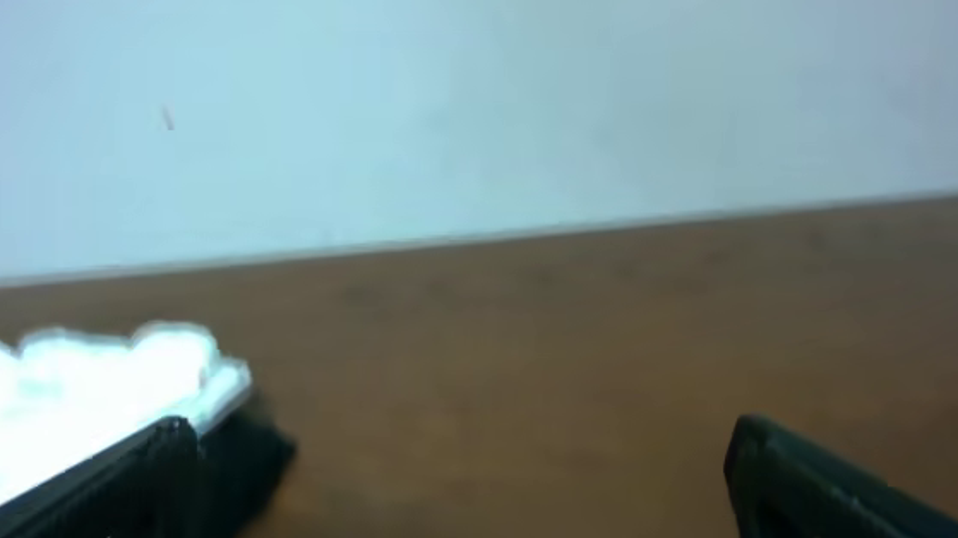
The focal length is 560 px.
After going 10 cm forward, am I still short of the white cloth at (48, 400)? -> yes
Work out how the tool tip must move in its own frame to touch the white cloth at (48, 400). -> left 23.3 cm / down 14.6 cm / forward 17.4 cm
